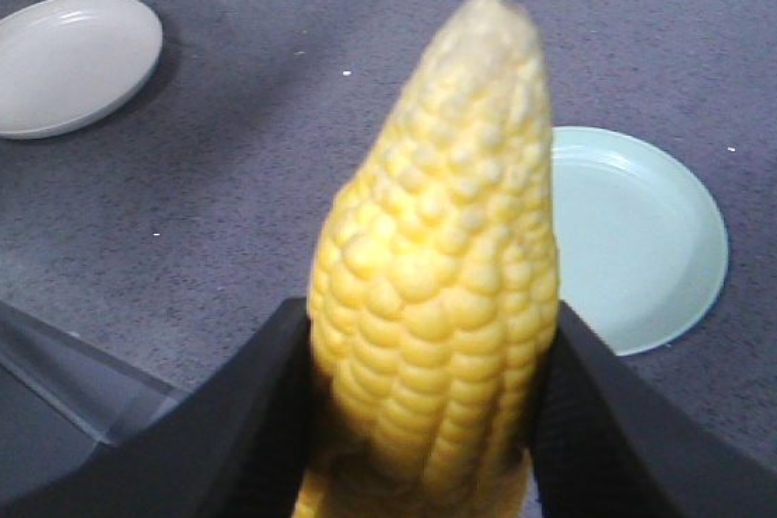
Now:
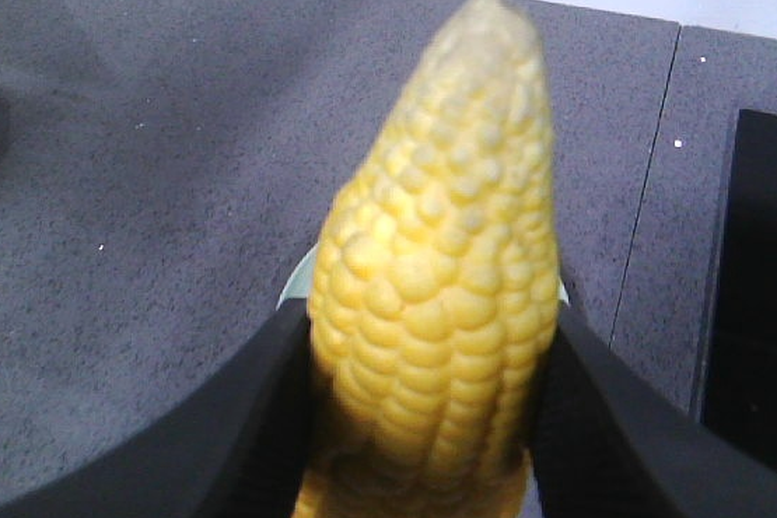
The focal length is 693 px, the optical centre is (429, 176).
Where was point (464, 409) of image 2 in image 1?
moved
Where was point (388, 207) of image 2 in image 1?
moved
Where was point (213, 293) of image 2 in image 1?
hidden
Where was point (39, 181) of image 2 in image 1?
[217, 98]
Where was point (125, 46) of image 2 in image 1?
out of view
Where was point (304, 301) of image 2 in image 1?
on the gripper
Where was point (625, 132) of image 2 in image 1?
[765, 83]
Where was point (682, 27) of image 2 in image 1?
out of view
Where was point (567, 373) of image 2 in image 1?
on the gripper
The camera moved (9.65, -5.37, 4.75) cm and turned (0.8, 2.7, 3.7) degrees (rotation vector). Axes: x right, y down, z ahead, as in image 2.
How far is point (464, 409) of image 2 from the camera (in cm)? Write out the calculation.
Same point in image 1: it moved, so can't triangulate
Estimated depth ~ 9.9 cm
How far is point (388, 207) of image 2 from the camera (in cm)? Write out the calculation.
Same point in image 1: it moved, so can't triangulate
Estimated depth ~ 9.5 cm
